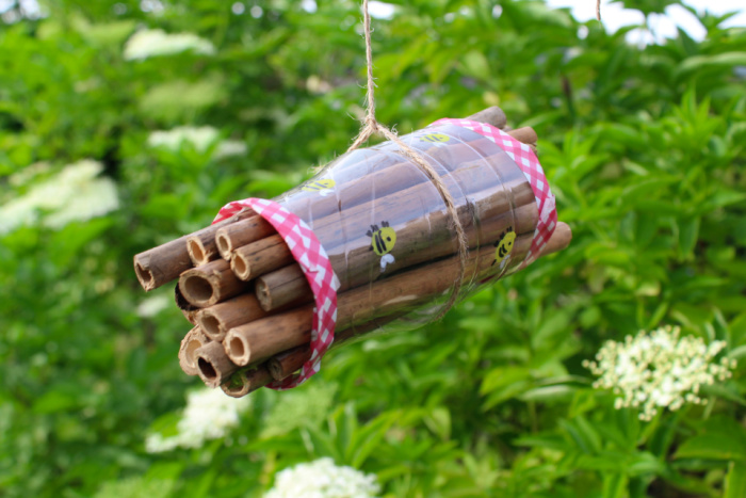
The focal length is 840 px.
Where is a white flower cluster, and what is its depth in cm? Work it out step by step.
Location: (659, 370)
Edges: (585, 367), (735, 364)
Span in the image = √((735 - 585)² + (367 - 364)²) = 150 px
Real span ≈ 11.5 cm
Distance from the camera = focal length · real span / span in the image = 840 · 11.5 / 150 = 64.4 cm
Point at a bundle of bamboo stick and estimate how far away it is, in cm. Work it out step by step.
Location: (365, 261)
Edges: (189, 319), (524, 178)
Span in the image = √((524 - 189)² + (319 - 178)²) = 363 px
Real span ≈ 18.2 cm
Distance from the camera = focal length · real span / span in the image = 840 · 18.2 / 363 = 42.1 cm
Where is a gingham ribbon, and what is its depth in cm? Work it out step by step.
Location: (312, 271)
Edges: (272, 201), (319, 369)
Span in the image = √((319 - 272)² + (369 - 201)²) = 174 px
Real span ≈ 8.2 cm
Distance from the camera = focal length · real span / span in the image = 840 · 8.2 / 174 = 39.6 cm
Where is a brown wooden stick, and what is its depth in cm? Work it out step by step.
Location: (365, 304)
Edges: (227, 352), (566, 234)
Span in the image = √((566 - 227)² + (352 - 234)²) = 359 px
Real span ≈ 18.0 cm
Distance from the camera = focal length · real span / span in the image = 840 · 18.0 / 359 = 42.1 cm
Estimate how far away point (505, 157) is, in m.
0.48
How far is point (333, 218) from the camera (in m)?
0.41
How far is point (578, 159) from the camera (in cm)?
72.1
